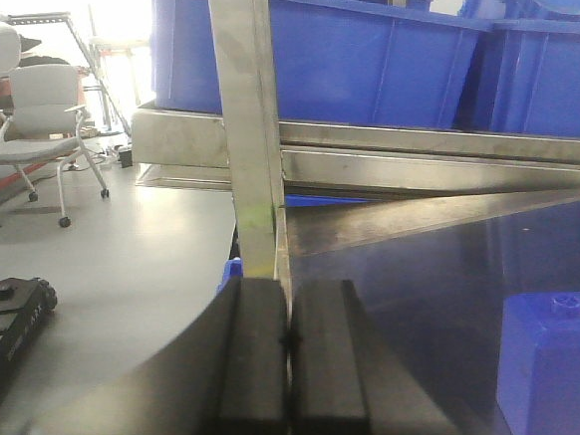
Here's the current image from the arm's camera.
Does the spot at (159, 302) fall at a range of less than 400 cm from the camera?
yep
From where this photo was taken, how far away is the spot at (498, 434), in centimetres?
28 cm from the camera.
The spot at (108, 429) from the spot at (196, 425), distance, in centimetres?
It comes to 1 cm.
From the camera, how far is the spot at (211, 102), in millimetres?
I'd estimate 633 mm.
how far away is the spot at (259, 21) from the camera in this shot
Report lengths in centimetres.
The camera is 54 cm from the spot at (259, 21).
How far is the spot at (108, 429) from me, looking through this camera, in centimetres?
That's 6 cm.
